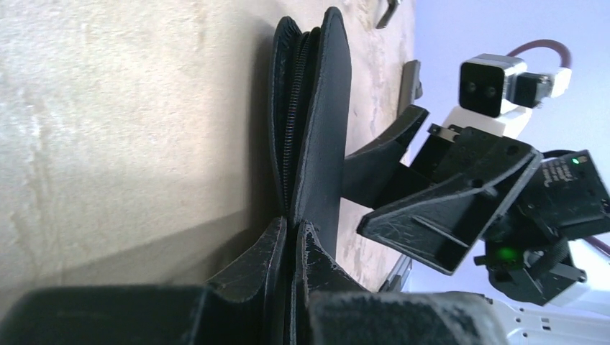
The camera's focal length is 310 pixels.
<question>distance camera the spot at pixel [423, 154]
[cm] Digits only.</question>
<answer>26.8</answer>
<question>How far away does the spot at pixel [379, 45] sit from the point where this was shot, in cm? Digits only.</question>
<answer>42.0</answer>
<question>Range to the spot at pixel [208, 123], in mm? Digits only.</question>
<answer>142</answer>
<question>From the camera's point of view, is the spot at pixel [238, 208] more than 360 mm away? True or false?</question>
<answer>false</answer>
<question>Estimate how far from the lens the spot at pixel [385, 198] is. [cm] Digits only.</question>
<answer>26.2</answer>
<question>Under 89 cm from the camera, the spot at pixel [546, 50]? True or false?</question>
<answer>true</answer>
